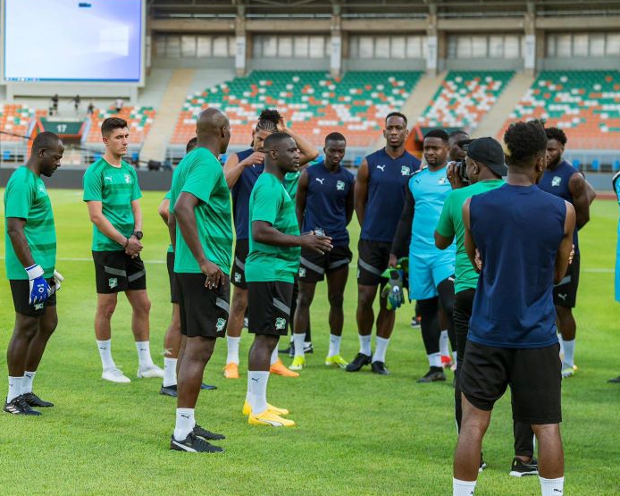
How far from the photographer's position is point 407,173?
655 inches

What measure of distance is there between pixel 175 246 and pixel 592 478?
301 centimetres

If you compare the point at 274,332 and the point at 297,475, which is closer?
the point at 297,475

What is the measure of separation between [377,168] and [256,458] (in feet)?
19.7

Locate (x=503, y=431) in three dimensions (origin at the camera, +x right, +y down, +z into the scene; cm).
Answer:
(134, 127, 1273)

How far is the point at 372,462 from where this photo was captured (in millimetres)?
11100

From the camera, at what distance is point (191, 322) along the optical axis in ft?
37.5

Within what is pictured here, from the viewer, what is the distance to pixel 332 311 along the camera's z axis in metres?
17.6

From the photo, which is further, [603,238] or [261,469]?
[603,238]

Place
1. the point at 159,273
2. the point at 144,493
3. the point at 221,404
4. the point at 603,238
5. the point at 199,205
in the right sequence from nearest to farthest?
the point at 144,493
the point at 199,205
the point at 221,404
the point at 159,273
the point at 603,238

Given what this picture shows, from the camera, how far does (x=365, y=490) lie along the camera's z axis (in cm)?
1002

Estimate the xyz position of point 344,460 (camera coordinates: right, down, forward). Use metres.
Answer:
(0.21, 1.29, 11.13)

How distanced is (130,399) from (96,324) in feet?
4.65

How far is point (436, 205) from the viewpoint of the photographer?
50.2 ft

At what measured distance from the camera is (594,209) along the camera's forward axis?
61013 millimetres

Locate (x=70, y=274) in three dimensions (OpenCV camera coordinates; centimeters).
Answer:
(-381, 43, 2910)

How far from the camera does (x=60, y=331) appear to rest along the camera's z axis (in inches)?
798

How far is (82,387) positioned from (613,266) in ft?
67.1

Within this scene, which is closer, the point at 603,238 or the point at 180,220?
the point at 180,220

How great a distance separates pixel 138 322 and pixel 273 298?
122 inches

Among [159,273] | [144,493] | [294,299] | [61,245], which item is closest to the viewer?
[144,493]

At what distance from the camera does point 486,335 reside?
8.29 m

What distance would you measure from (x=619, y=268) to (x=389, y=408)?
2561 mm
